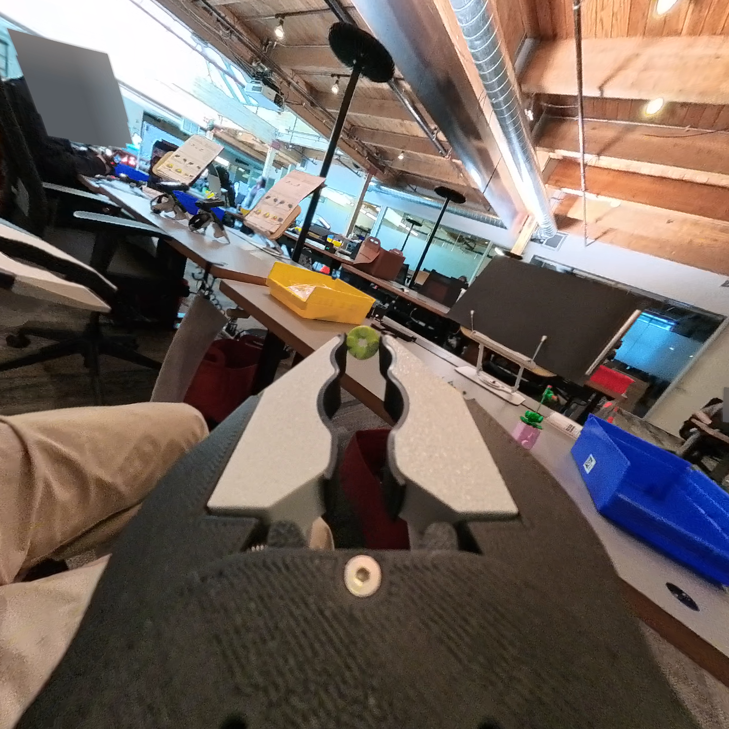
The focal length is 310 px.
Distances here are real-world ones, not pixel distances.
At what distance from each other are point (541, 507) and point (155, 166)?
10.322 ft

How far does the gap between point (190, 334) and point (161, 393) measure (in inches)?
8.03

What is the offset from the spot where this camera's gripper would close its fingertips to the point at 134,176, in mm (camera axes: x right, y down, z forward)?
(-1741, -1413, 2168)

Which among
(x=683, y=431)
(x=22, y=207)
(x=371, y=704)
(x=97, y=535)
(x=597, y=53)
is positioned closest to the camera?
(x=371, y=704)

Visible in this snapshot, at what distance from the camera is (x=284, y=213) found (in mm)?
1638

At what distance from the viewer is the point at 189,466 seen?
0.238 ft

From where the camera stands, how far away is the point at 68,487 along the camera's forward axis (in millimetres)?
276

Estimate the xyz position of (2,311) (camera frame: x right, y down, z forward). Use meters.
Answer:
(-0.306, -0.045, 0.258)

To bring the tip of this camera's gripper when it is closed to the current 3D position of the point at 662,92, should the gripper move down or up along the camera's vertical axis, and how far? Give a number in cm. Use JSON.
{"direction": "up", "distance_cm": 233.9}

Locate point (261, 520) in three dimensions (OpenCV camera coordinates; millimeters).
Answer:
(-21, 32, 63)

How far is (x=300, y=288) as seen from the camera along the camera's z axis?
3.261ft

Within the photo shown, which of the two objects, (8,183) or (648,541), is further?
(8,183)

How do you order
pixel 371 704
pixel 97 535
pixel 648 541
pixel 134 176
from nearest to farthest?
1. pixel 371 704
2. pixel 97 535
3. pixel 648 541
4. pixel 134 176

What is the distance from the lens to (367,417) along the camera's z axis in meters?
2.02

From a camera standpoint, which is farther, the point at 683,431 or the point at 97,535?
the point at 683,431

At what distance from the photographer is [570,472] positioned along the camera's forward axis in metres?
0.64

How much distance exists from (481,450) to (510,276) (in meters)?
1.09

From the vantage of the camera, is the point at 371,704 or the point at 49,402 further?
the point at 49,402

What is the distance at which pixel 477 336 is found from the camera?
0.97m

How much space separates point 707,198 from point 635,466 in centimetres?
591.1

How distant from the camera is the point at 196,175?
7.435ft

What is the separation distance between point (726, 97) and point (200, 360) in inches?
169.56

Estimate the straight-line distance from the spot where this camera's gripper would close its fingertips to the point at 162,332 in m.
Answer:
2.23

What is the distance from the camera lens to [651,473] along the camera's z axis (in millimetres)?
692

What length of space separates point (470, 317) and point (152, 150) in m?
2.88

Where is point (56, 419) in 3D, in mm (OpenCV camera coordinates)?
(-280, 50, 278)

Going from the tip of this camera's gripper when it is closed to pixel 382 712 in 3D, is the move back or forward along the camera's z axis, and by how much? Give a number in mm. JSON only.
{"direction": "back", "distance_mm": 115}
